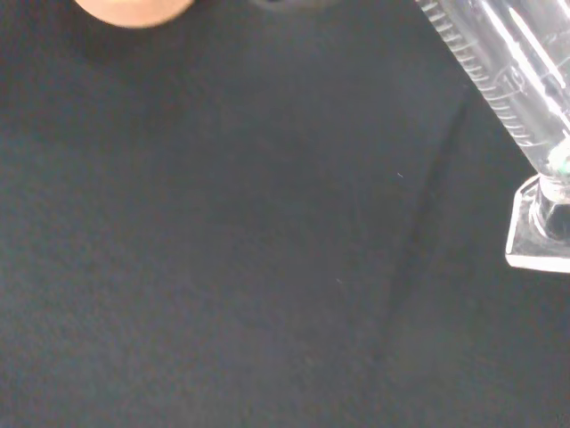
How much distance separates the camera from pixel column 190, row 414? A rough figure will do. 27 centimeters
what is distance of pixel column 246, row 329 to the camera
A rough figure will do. 28 centimeters
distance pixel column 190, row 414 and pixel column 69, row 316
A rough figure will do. 8 centimeters
